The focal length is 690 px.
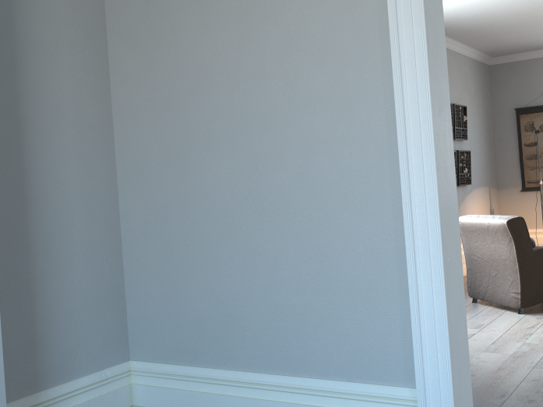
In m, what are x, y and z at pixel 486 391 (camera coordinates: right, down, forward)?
(1.15, 1.00, 3.71)

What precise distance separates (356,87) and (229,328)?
4.03 feet

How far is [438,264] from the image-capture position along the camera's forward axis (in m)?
2.59

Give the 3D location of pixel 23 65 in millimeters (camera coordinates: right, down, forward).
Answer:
(-1093, -609, 3040)

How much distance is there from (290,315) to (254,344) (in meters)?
0.24

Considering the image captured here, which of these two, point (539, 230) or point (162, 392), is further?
point (539, 230)

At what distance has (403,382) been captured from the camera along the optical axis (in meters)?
2.71

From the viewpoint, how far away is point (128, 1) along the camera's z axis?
3.38 meters

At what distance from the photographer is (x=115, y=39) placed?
3.44 m

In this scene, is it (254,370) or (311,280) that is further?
(254,370)

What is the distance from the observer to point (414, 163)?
2606 mm

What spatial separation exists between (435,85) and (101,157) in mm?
1674

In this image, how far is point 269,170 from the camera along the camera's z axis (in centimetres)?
298

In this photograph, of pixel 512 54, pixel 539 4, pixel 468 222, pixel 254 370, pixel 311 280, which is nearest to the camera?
pixel 311 280

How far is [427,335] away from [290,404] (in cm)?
70

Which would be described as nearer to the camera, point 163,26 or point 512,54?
point 163,26

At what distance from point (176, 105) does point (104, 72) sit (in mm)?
474

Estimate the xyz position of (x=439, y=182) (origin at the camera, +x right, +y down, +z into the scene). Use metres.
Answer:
(0.63, -0.08, 2.60)

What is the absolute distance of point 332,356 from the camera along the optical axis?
113 inches

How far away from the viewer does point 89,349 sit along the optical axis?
3284mm

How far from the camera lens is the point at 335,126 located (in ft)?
9.19

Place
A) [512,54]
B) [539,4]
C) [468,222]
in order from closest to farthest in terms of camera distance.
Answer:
1. [468,222]
2. [539,4]
3. [512,54]

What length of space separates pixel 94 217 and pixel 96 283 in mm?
318
